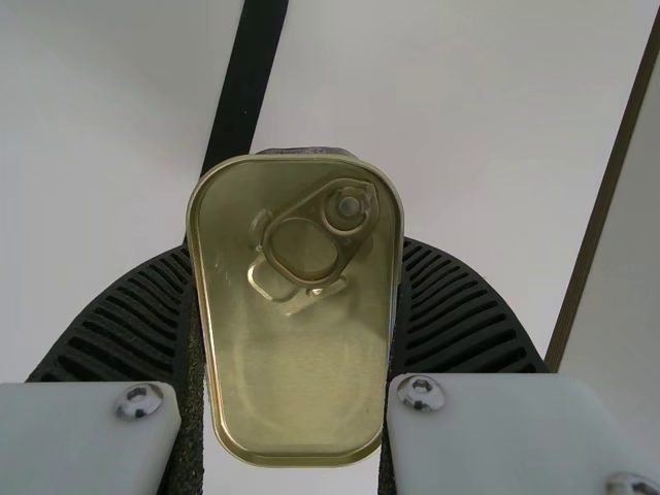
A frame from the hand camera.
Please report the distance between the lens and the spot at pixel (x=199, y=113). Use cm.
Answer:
Somewhere near 22.9 cm.
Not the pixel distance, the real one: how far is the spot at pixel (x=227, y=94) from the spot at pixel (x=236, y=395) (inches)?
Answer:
They're about 7.1 in apart.
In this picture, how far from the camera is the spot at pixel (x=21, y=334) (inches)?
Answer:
I'd say 8.6 in.
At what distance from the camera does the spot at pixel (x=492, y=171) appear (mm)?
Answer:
I'd estimate 298 mm.
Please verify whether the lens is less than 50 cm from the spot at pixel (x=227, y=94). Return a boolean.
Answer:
true
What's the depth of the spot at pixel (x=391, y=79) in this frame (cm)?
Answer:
I'd say 26.1 cm.
